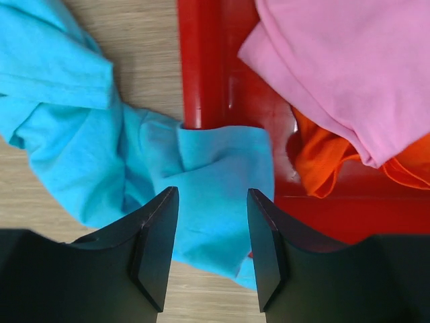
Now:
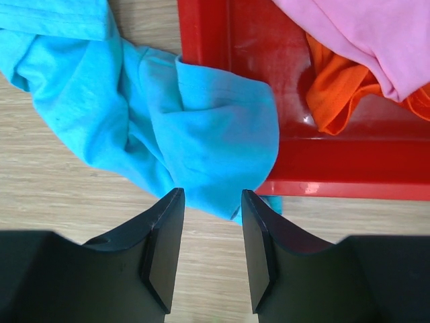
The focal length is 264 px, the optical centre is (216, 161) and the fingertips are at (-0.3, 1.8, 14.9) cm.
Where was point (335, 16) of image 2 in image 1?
[318, 95]
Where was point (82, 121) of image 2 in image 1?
[80, 182]
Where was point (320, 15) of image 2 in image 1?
[306, 93]
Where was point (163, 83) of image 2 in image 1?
[164, 147]
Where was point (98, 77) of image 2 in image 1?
[98, 141]
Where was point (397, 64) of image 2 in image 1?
[372, 137]
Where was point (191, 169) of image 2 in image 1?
[192, 230]
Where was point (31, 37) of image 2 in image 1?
[35, 104]
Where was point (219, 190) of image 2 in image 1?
[219, 248]
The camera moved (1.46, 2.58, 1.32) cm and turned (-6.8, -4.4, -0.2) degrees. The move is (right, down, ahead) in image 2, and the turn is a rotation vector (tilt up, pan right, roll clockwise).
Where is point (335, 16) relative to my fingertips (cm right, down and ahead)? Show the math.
Match in image 1: (318, 95)
Lens distortion: small
Corrected for the turn = (318, 95) rotated by (6.8, 4.4, 0.2) degrees = (347, 58)
Parallax in y = 58 − 16 = 42 px
Pixels from centre = 58 − 161 = -103 px
Depth = (focal length × move down − pixels from centre × move ahead) ÷ parallax = (264 × 2.58 − (-103) × 1.32) ÷ 42 = (681.12 − (-135.96)) ÷ 42 = 817.08 ÷ 42 = 19.5 cm
Right of the camera ≈ 9.0 cm
Down from the camera ≈ -10.8 cm
Offset = (right, down, depth) − fingertips = (9.0, -10.8, 19.5) − (-0.3, 1.8, 14.9) = (9.3, -12.6, 4.6) cm
Would closing now pinch that exact spot? no
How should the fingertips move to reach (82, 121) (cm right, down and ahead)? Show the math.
Match in image 1: (80, 182)
Lens distortion: small
Corrected for the turn = (80, 182) rotated by (6.8, 4.4, 0.2) degrees = (105, 150)
Parallax in y = 150 − 121 = 29 px
Pixels from centre = 150 − 161 = -11 px
Depth = (focal length × move down − pixels from centre × move ahead) ÷ parallax = (264 × 2.58 − (-11) × 1.32) ÷ 29 = (681.12 − (-14.52)) ÷ 29 = 695.64 ÷ 29 = 24.0 cm
Right of the camera = (x − centre x) × depth ÷ focal length = (82 − 216) × 24.0 ÷ 264 = -12.2 cm
Down from the camera = (y − centre y) × depth ÷ focal length = (121 − 161) × 24.0 ÷ 264 = -3.6 cm
Offset = (right, down, depth) − fingertips = (-12.2, -3.6, 24.0) − (-0.3, 1.8, 14.9) = (-11.9, -5.4, 9.1) cm
Would closing now pinch that exact spot? no
